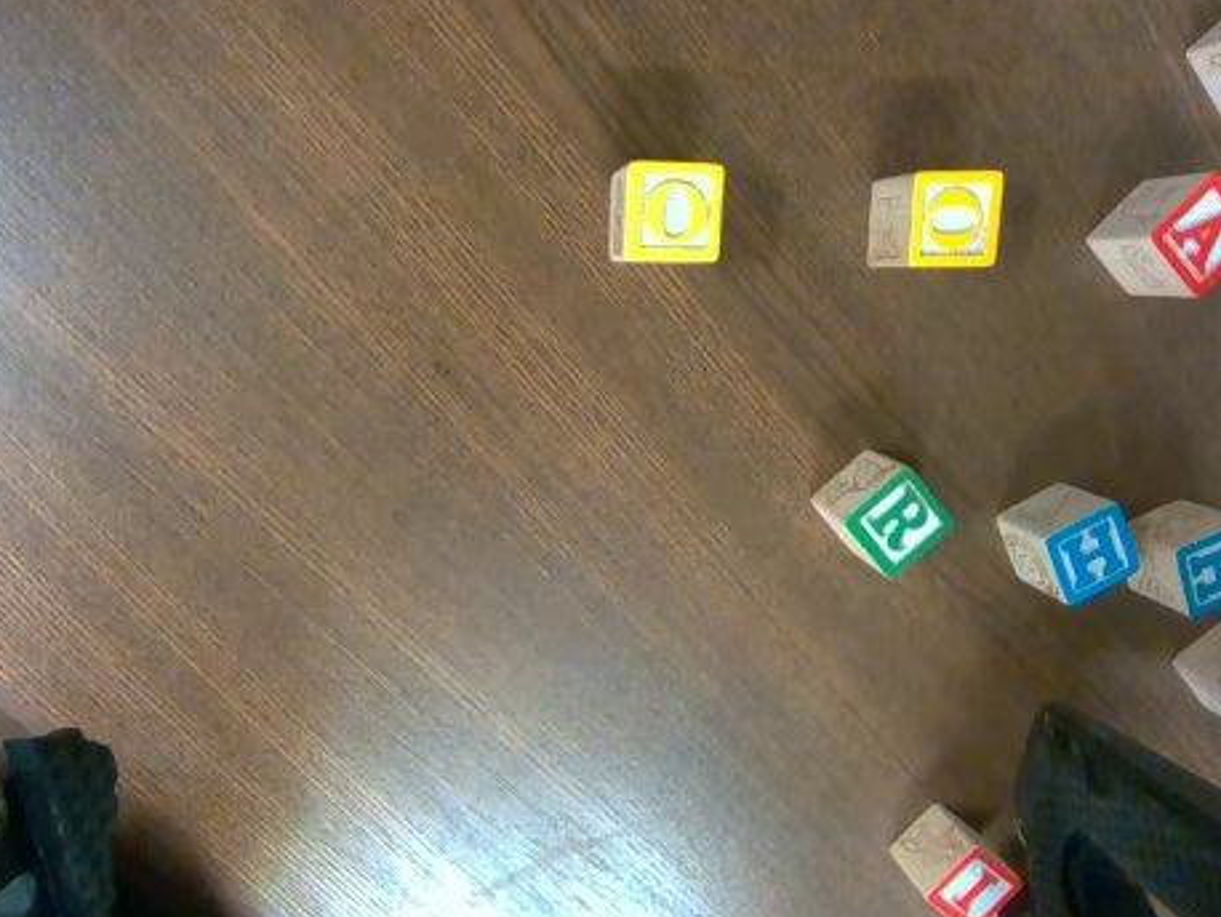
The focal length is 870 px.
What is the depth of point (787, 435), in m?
0.322
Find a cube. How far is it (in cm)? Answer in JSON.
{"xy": [931, 203], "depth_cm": 27.7}
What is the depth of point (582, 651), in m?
0.335
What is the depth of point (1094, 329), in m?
0.324
